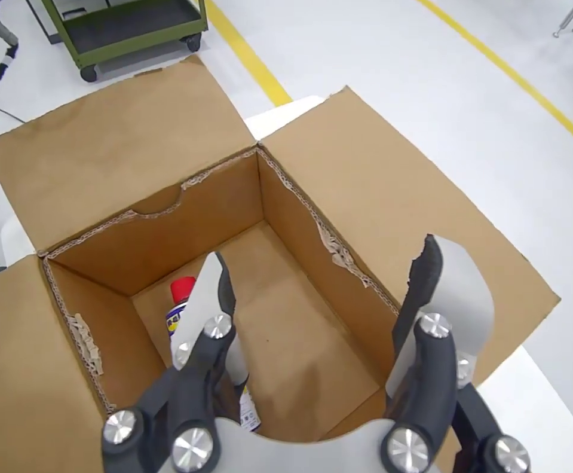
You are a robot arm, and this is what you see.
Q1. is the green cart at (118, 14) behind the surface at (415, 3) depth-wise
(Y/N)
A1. N

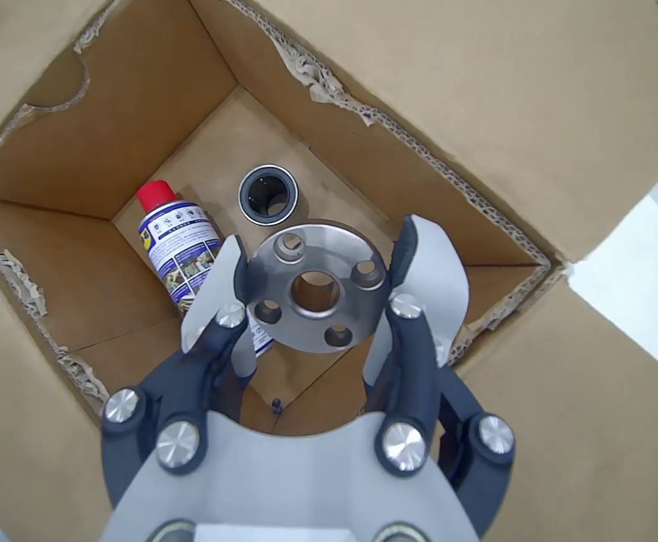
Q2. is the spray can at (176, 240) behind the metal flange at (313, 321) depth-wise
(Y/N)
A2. Y

